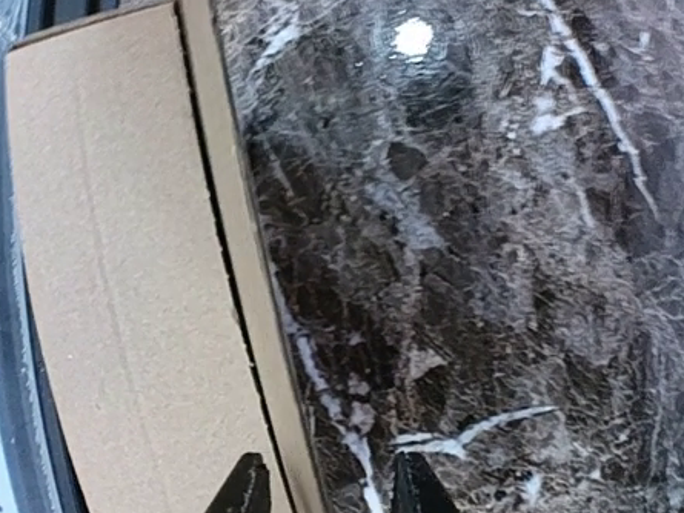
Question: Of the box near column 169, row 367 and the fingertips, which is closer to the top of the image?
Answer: the box near column 169, row 367

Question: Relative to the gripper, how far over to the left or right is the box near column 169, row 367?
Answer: 0.035 metres to the left

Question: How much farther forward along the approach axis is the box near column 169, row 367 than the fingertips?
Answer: 0.018 metres

